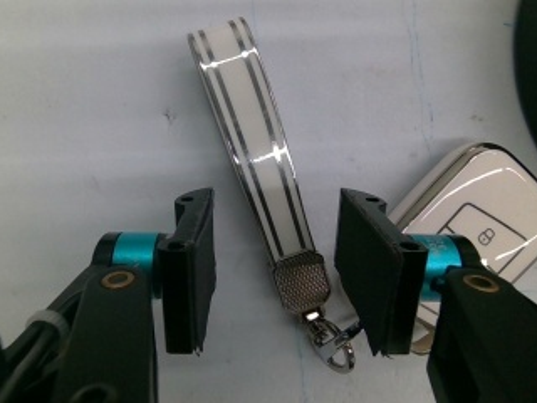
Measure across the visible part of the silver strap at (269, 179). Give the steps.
Physical size ≈ 1.6 cm
Edge pixels: (244, 189), (294, 171)
Apparent size = √((294 − 244)² + (189 − 171)²) = 53 px
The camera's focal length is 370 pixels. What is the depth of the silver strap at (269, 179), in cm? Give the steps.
Distance from the camera = focal length × physical size / apparent size = 370 × 1.6 / 53 = 11.2 cm
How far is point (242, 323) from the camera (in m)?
0.119
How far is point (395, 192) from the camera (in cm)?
12.3
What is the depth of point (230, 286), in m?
0.119
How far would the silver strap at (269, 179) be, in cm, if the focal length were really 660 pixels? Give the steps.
Distance from the camera = focal length × physical size / apparent size = 660 × 1.6 / 53 = 19.9 cm
